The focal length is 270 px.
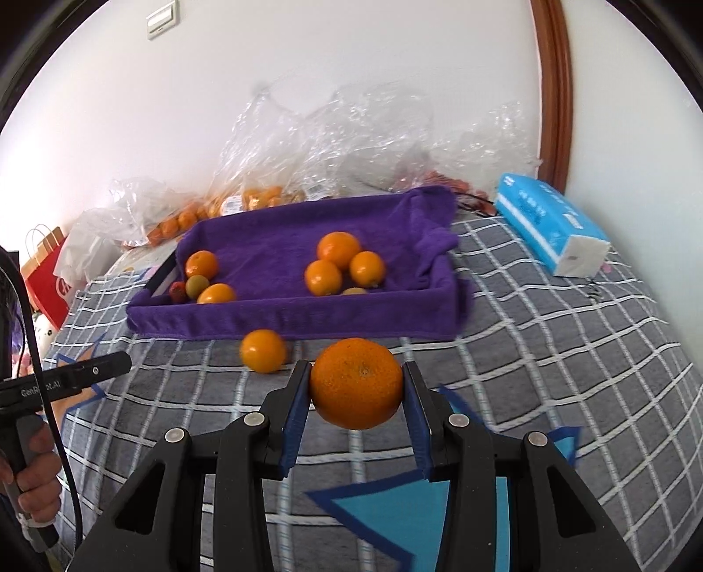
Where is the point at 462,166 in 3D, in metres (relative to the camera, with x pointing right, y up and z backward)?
(0.177, 0.223, -0.392)

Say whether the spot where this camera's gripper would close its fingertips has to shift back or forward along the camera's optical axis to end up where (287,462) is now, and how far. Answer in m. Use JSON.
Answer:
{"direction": "back", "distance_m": 0.063}

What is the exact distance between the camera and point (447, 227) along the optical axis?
0.325m

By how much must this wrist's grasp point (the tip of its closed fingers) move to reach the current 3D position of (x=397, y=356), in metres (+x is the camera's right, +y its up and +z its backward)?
(0.029, -0.004, -0.063)

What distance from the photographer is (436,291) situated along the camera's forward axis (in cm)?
19.0

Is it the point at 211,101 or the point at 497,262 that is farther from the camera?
the point at 211,101

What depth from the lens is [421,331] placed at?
0.653 ft

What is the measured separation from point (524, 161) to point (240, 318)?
487 millimetres

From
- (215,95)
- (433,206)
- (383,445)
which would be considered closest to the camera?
(383,445)

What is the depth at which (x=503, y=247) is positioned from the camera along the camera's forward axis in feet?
0.892

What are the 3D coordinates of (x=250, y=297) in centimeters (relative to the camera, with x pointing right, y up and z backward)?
(-10.8, 0.3, -25.9)

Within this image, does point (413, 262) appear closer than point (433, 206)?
Yes

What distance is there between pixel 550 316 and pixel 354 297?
0.168 meters

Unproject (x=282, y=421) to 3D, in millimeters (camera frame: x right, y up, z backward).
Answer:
(-23, -37, -75)

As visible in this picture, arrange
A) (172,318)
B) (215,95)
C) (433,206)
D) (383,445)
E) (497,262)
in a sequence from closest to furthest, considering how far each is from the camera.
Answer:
(383,445)
(172,318)
(497,262)
(433,206)
(215,95)

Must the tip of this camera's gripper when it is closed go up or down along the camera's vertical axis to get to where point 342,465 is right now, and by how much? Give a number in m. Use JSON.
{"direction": "down", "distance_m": 0.058}

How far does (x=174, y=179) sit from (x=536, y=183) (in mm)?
689

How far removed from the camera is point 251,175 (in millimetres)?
410

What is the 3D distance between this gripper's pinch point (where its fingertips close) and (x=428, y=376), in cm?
7.0

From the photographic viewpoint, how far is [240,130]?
1.192 feet

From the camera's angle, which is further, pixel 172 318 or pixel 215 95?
pixel 215 95

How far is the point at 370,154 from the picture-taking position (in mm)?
340

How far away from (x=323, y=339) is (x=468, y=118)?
0.497 metres

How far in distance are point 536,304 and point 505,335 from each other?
54 millimetres

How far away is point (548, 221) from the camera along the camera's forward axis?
0.746ft

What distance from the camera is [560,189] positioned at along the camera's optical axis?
0.433 m

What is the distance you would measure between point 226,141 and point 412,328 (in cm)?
51.1
